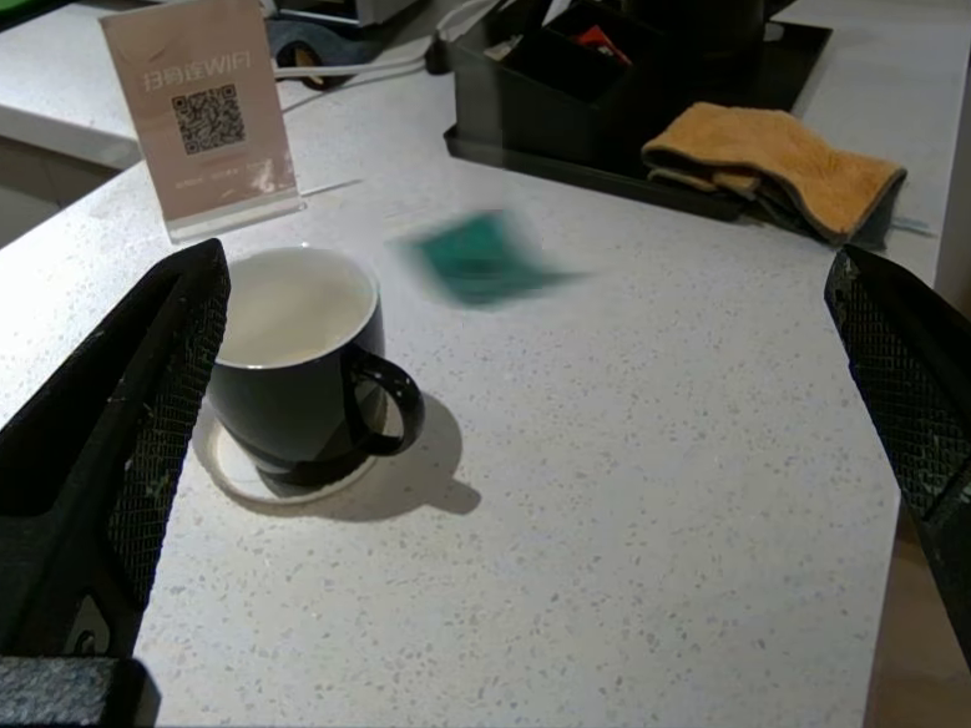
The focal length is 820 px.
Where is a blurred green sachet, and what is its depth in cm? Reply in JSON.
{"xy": [481, 254], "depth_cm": 55.2}
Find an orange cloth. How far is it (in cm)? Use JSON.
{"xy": [773, 161], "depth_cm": 56.0}
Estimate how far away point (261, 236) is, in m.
0.578
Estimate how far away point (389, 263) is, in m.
0.549
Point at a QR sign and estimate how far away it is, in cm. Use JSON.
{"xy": [206, 106], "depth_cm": 55.1}
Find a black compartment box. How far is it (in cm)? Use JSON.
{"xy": [549, 62], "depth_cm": 63.4}
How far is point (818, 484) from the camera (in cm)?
39.8
